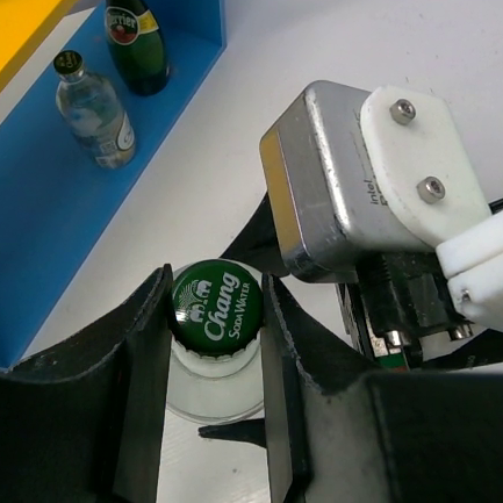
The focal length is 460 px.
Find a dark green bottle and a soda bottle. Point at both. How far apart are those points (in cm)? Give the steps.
Dark green bottle: pixel (133, 33), depth ~ 50.8 cm
Soda bottle: pixel (90, 105), depth ~ 46.3 cm
Difference in the image plane ~ 9.9 cm
Depth difference = 50.8 - 46.3 = 4.5 cm
Total distance = sqrt(difference in the image plane**2 + depth difference**2) = sqrt(9.9**2 + 4.5**2) = 10.9 cm
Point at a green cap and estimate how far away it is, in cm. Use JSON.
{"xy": [215, 293], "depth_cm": 12.1}
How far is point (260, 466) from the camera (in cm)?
3.0
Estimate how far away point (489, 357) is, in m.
0.17
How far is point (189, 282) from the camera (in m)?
0.12
